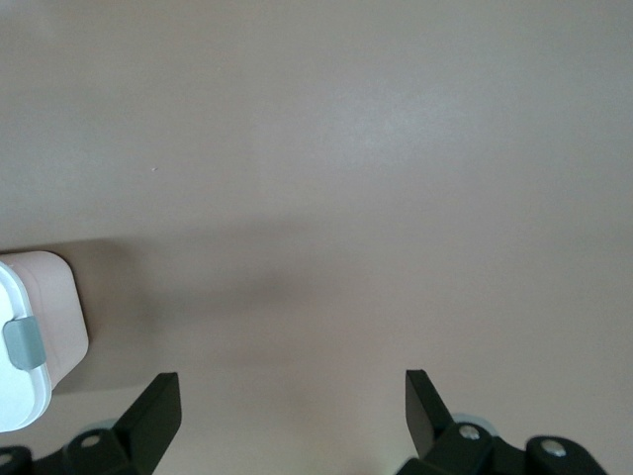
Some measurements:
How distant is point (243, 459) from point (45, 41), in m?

Estimated: 0.734 m.

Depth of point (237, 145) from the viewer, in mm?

I'd say 569 mm.

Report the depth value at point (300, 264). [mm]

602 mm from the camera.

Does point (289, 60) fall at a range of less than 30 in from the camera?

Yes.

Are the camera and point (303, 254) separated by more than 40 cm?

Yes.

